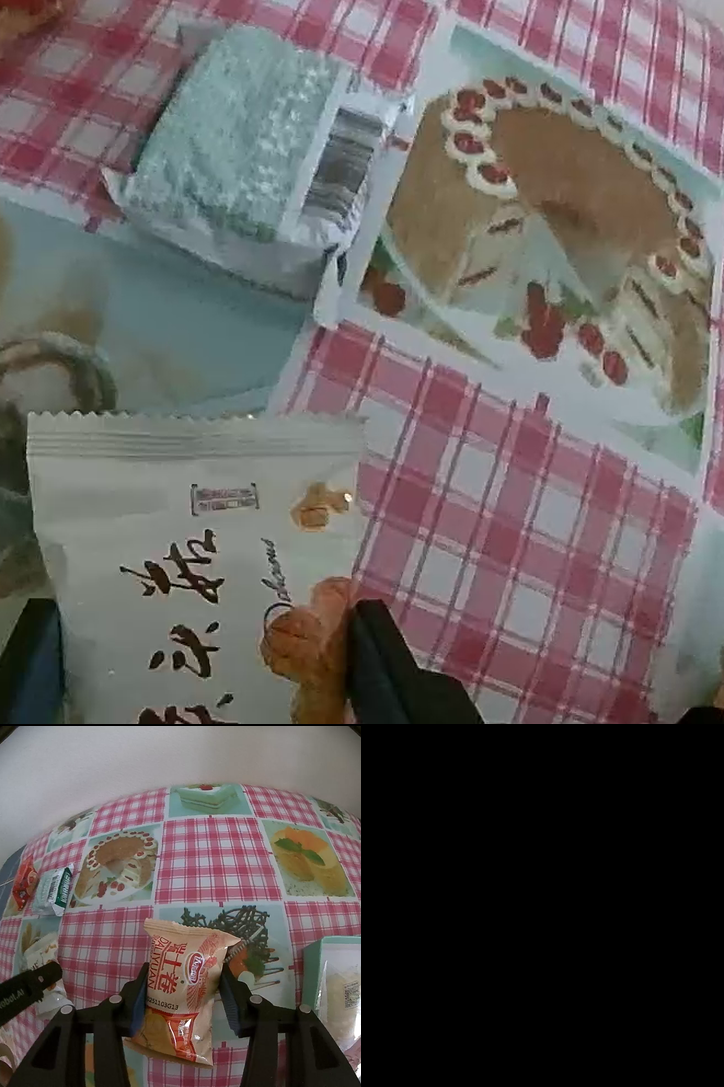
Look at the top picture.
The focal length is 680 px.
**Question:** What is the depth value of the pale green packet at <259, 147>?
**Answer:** I'd estimate 14.4 centimeters.

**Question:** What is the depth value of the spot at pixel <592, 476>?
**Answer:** I'd estimate 16.8 centimeters.

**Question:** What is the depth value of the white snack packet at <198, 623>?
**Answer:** I'd estimate 10.4 centimeters.

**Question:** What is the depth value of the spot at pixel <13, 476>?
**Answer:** I'd estimate 12.7 centimeters.

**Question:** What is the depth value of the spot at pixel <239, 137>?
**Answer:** I'd estimate 14.3 centimeters.

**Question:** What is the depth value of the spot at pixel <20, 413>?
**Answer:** I'd estimate 13.2 centimeters.

